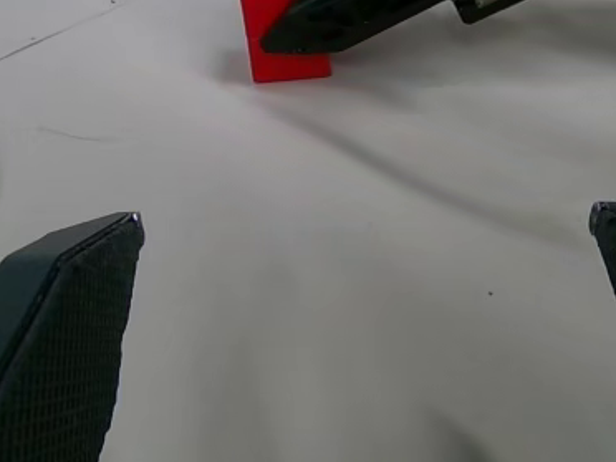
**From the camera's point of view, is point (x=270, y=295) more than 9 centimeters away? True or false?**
True.

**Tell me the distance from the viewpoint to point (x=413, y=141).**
21.7 centimeters.

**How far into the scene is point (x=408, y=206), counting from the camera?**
19.4 centimeters.

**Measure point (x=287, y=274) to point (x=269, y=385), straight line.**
3.6 centimeters.

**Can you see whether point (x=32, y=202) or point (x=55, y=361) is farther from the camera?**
Point (x=32, y=202).

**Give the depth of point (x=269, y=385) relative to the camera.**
15.0 centimeters.

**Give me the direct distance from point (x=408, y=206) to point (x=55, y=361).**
13.8 centimeters.

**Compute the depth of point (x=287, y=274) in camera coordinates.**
17.7 centimeters.

